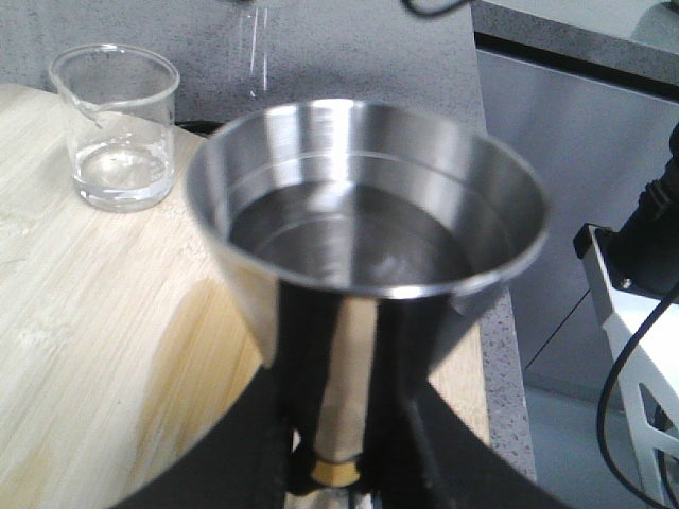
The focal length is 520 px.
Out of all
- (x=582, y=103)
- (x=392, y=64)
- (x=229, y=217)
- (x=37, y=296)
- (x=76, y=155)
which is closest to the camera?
(x=229, y=217)

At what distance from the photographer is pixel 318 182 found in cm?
10.4

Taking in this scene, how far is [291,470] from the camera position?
0.224 ft

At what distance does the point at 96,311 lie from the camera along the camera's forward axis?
0.205 meters

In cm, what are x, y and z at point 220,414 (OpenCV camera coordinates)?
(-4.2, 6.3, 18.3)

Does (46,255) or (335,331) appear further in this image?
(46,255)

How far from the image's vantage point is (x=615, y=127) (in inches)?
29.14

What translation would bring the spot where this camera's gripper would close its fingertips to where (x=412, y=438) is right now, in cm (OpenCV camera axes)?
(1.1, -0.3, -4.0)

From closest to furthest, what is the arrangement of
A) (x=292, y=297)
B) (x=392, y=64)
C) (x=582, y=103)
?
(x=292, y=297), (x=392, y=64), (x=582, y=103)

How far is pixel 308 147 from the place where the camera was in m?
0.100

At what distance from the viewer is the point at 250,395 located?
0.084 metres

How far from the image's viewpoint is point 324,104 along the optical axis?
3.87 inches

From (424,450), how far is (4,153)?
265mm

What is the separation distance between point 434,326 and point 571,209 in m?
0.854

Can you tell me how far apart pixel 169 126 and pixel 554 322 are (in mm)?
915

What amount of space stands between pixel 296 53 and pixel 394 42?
11.6cm

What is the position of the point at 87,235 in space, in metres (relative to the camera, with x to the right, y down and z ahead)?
(-0.111, 0.001, 0.231)

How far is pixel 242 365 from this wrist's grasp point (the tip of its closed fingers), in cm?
9.3

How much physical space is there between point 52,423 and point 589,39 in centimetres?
72.7

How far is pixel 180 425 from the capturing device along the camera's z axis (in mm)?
178

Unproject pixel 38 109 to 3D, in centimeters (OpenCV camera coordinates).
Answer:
(-16.4, -6.7, 28.7)

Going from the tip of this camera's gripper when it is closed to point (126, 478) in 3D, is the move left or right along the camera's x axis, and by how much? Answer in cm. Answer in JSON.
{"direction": "left", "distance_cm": 6.5}

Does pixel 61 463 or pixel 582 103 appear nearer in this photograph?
pixel 61 463

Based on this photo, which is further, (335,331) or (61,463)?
(61,463)

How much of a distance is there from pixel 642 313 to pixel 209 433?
396 mm

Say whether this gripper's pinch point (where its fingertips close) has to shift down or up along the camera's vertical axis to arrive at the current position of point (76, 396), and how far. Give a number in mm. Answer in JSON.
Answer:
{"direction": "down", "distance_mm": 22}

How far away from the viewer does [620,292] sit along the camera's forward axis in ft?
1.319
